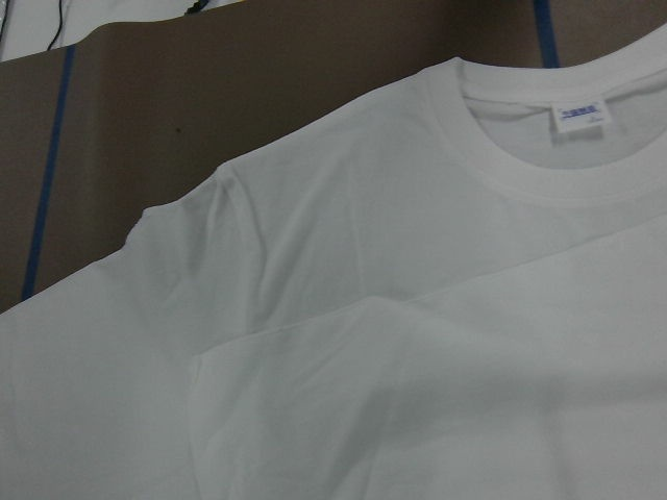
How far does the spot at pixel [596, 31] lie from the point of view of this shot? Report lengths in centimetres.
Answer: around 32 cm
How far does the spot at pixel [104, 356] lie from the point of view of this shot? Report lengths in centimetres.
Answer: around 33 cm
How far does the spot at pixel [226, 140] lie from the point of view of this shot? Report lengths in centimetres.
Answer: around 36 cm
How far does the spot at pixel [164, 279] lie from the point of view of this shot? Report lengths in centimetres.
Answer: around 34 cm
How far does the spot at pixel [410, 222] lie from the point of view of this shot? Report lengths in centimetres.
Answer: around 31 cm
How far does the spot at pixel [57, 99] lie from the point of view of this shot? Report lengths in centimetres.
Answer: around 40 cm
